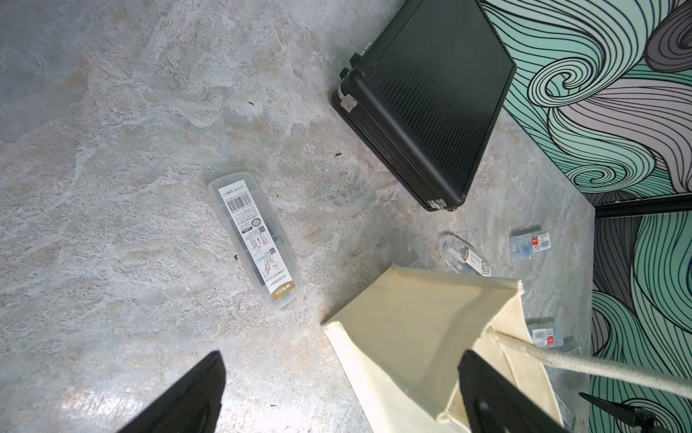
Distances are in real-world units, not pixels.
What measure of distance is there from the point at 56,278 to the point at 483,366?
28.3 centimetres

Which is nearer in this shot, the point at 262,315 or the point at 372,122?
the point at 262,315

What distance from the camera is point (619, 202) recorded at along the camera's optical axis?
703 millimetres

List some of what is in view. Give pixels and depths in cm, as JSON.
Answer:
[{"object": "bag", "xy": [412, 330], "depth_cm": 21.1}]

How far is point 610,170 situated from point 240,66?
0.889 m

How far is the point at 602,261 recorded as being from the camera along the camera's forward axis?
0.703 m

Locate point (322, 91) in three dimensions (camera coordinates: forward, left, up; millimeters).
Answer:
(305, 24, 153)

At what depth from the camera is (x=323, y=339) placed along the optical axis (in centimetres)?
27.6

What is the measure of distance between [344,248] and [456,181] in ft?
0.541

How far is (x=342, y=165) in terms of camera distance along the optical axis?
0.309 metres

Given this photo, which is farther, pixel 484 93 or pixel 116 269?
pixel 484 93

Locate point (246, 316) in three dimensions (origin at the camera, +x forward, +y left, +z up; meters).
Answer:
(0.242, 0.094, -0.089)

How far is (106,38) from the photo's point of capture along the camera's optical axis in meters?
0.211

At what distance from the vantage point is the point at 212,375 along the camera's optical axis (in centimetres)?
8.4

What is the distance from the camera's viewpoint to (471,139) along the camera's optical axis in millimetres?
338

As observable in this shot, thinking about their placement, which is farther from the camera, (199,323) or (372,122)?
(372,122)

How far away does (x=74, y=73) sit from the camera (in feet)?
0.654

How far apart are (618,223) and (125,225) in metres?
1.104
